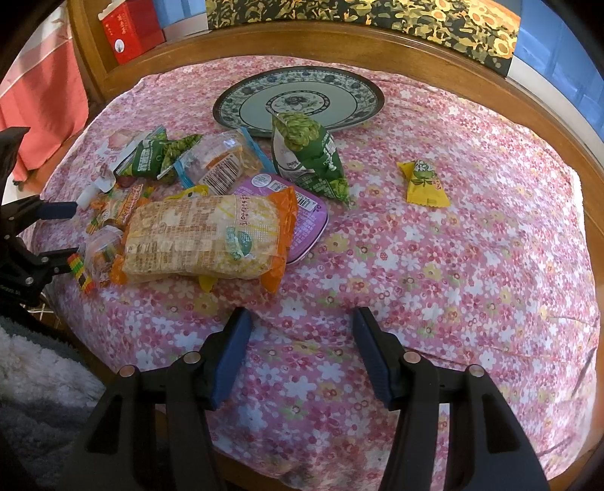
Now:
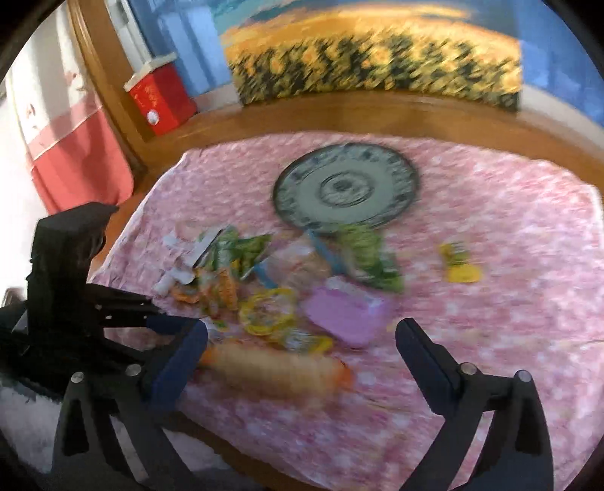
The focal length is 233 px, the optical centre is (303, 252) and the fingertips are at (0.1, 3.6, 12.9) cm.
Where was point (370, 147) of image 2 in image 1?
[335, 72]
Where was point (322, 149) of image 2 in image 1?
[281, 70]
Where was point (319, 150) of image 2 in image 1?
[278, 70]
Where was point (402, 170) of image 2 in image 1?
[366, 94]
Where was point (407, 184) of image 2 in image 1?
[368, 105]
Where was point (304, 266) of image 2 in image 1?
[227, 160]
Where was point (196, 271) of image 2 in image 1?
[117, 176]
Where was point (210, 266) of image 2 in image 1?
[130, 169]
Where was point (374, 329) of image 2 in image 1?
[306, 242]
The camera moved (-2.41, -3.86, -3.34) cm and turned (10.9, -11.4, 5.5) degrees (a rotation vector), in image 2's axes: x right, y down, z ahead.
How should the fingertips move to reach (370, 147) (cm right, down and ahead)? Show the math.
Same point in image 1: (335, 72)
Lens distortion: too large to triangulate
Depth by eye ≈ 28.3 cm
Right of the camera ≈ 9.1 cm
Down from the camera ≈ -14.2 cm
Offset = (right, down, depth) - fingertips = (9.1, -14.2, 28.3) - (0.1, 3.6, 12.9) = (9.0, -17.8, 15.4) cm
Between the fingers? no
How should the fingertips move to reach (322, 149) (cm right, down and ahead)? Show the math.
Same point in image 1: (281, 70)
Lens distortion: too large to triangulate
Depth by eye ≈ 30.7 cm
Right of the camera ≈ 2.8 cm
Down from the camera ≈ -14.6 cm
Offset = (right, down, depth) - fingertips = (2.8, -14.6, 30.7) - (0.1, 3.6, 12.9) = (2.7, -18.2, 17.8) cm
Between the fingers? no
